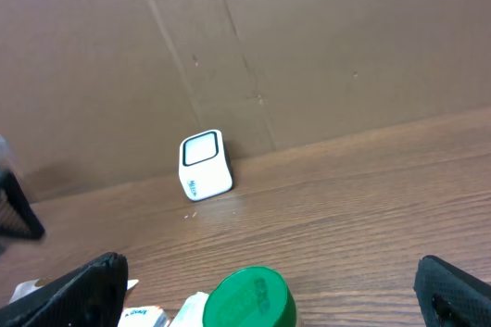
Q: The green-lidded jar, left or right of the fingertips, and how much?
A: left by 1.7 cm
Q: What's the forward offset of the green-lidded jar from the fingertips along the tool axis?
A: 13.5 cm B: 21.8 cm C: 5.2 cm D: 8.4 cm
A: D
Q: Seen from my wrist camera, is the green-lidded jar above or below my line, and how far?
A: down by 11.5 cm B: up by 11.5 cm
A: A
